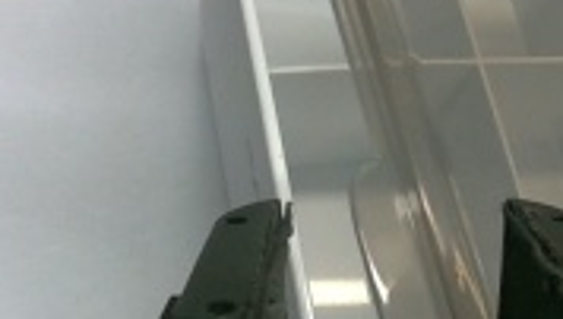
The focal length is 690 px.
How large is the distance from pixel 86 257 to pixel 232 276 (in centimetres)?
11.8

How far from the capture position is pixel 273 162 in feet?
0.347

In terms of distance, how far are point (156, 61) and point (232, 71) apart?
7.2 cm

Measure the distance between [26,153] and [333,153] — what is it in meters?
0.086

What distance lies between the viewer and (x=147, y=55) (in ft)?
0.722

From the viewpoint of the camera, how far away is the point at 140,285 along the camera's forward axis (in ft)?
0.620

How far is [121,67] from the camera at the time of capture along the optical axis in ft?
0.710

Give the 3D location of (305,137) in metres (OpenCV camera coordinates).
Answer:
(0.007, -0.006, 0.193)

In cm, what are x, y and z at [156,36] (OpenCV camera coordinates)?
(-3.9, -3.8, 22.4)

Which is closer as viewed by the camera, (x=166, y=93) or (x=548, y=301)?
(x=548, y=301)

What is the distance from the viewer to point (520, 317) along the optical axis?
8.8 centimetres

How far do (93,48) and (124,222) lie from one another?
5.7cm

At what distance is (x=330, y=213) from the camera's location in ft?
0.678

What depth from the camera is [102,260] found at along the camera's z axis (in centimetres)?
19.0

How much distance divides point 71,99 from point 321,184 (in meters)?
0.077

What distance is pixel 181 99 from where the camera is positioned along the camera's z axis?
216 millimetres

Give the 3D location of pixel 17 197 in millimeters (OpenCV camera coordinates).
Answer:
(-71, 11, 193)

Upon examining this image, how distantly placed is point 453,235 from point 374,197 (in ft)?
0.277

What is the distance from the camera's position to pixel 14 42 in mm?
213
